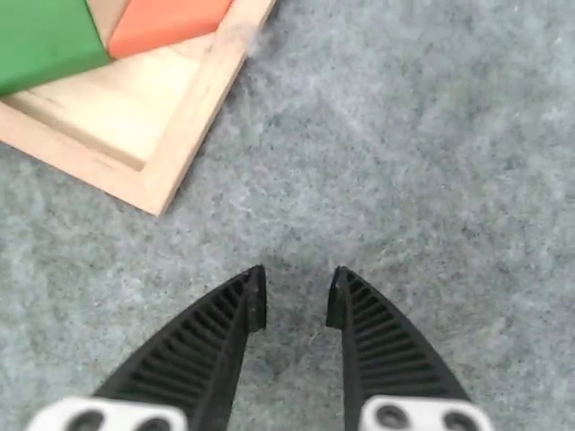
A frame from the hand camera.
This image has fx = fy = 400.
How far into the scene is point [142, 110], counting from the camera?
128 millimetres
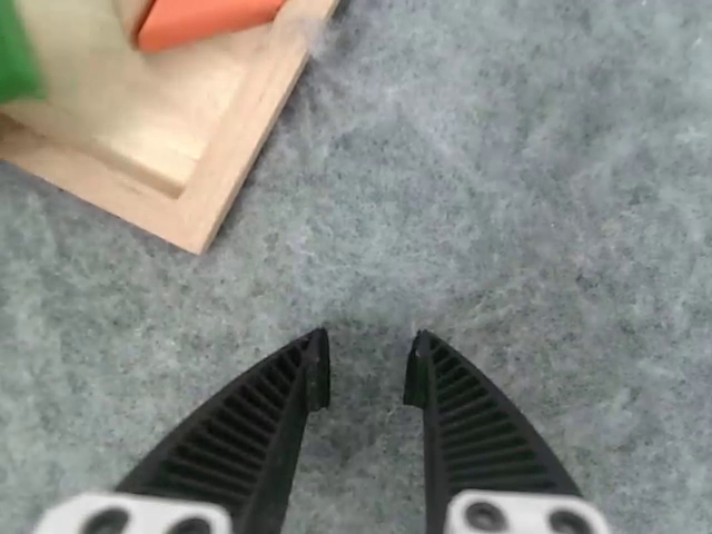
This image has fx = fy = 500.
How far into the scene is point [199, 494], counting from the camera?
79 millimetres
